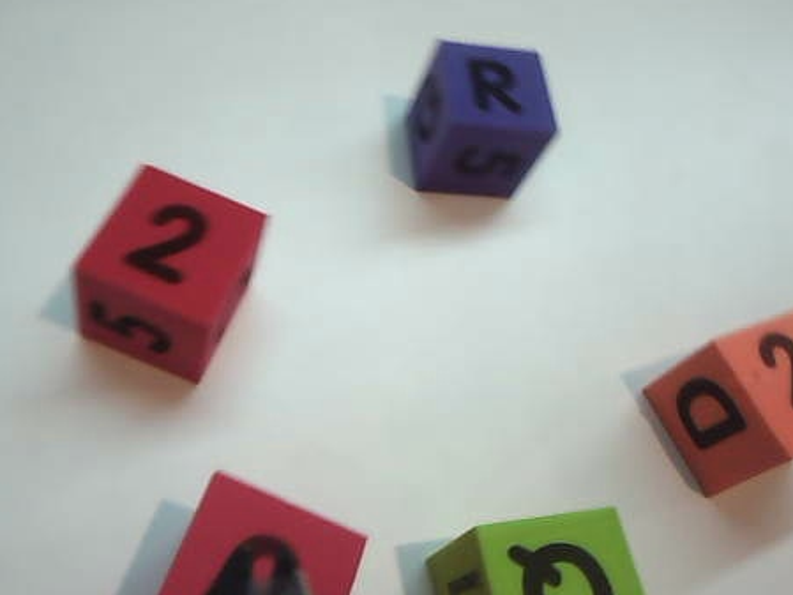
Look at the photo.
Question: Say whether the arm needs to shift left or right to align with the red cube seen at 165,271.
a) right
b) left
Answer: b

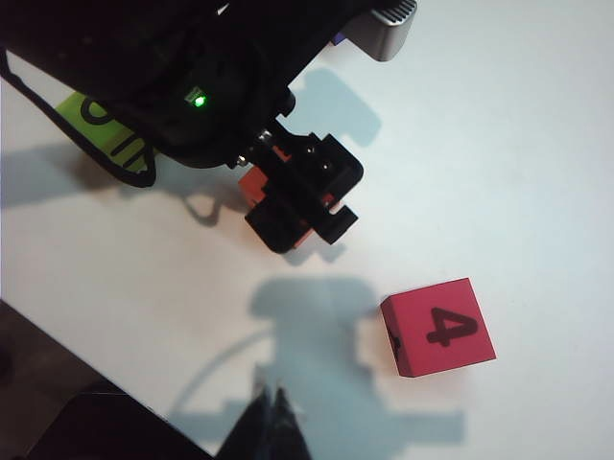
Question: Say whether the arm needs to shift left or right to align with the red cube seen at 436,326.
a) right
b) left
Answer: a

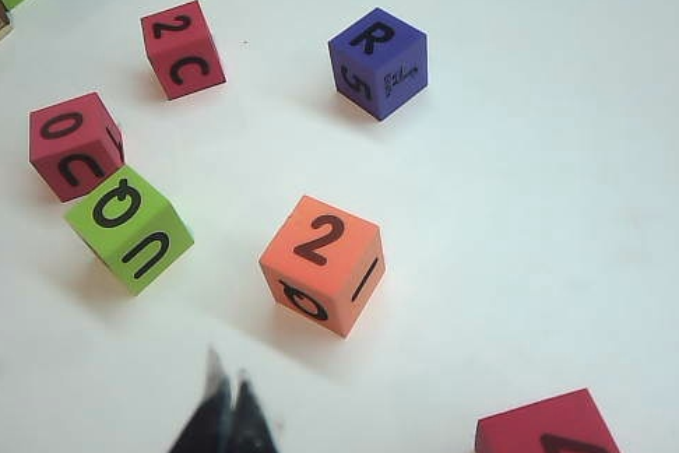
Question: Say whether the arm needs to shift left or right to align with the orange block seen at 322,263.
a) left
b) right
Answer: b

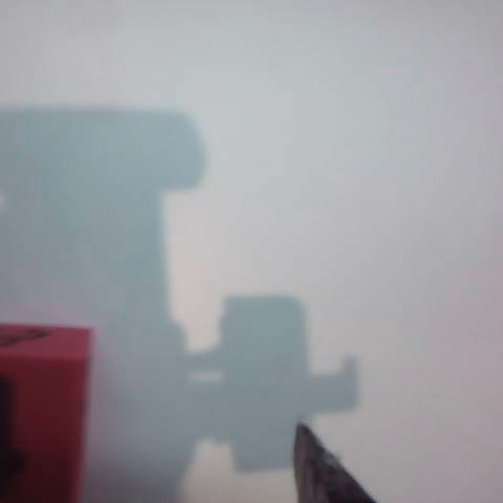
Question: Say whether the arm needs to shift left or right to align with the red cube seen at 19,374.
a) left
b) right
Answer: a

